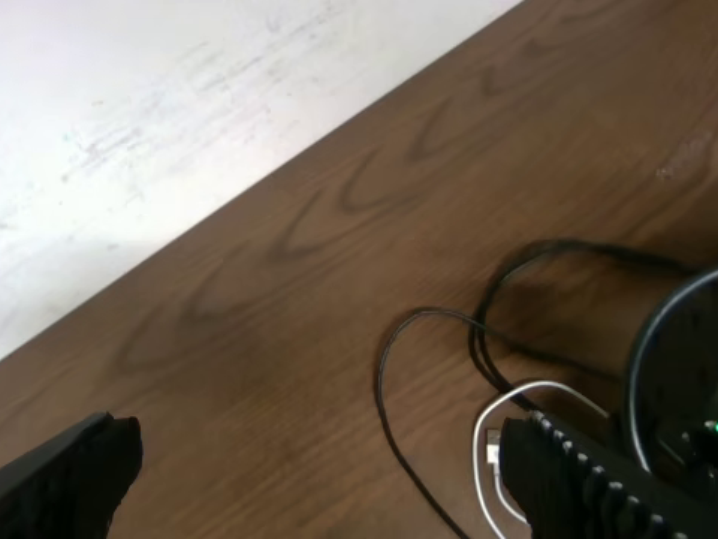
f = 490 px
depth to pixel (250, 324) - 18.9 inches
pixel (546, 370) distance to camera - 16.7 inches
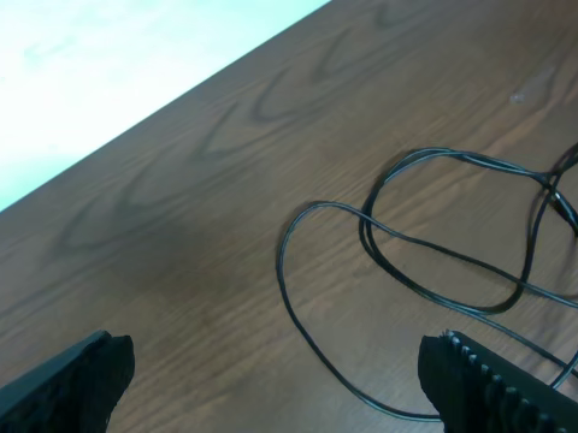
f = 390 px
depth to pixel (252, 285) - 16.3 inches
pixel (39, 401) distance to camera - 2.5 inches
